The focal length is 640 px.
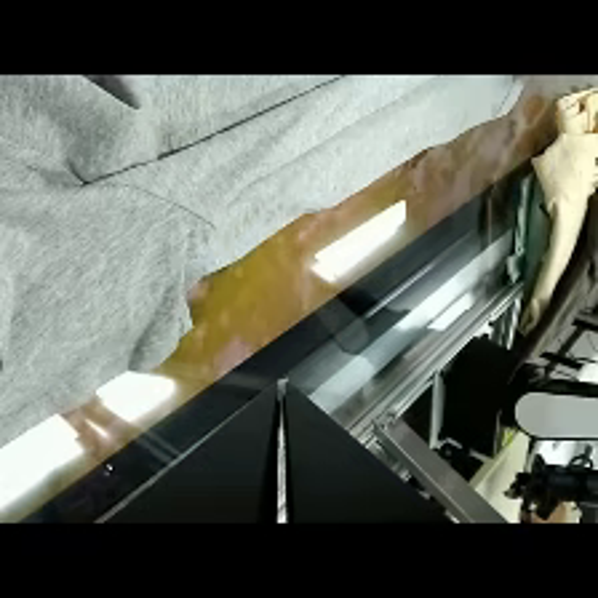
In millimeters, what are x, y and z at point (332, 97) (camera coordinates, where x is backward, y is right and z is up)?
(-441, 37, 146)

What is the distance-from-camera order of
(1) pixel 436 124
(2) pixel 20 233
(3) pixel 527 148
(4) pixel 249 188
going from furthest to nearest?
1. (3) pixel 527 148
2. (1) pixel 436 124
3. (4) pixel 249 188
4. (2) pixel 20 233

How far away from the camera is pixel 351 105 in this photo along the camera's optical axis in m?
0.459

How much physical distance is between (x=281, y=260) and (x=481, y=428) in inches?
16.49

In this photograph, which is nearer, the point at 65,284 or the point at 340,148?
the point at 65,284

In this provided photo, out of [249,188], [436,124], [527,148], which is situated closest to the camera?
[249,188]

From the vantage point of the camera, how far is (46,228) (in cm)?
30.9

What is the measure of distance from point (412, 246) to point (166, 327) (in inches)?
12.97

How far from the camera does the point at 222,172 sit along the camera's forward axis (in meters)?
0.388

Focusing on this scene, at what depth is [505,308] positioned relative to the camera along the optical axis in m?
0.883

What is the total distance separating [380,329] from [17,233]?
0.432 m

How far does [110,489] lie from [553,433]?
0.529 meters

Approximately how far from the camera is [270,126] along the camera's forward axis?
0.405m

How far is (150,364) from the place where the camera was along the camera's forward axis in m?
0.420

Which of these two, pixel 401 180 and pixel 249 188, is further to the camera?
pixel 401 180

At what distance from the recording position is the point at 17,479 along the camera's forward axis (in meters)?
0.380

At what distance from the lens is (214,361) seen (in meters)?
0.480

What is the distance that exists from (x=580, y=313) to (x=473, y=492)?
0.490 metres

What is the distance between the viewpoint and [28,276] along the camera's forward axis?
309 millimetres

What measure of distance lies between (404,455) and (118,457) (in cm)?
31.8

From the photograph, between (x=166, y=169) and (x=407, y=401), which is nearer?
(x=166, y=169)

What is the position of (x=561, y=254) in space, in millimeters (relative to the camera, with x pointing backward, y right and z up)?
(-860, 380, 73)

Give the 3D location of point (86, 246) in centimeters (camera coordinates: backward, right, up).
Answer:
(-32.8, -9.8, 3.2)
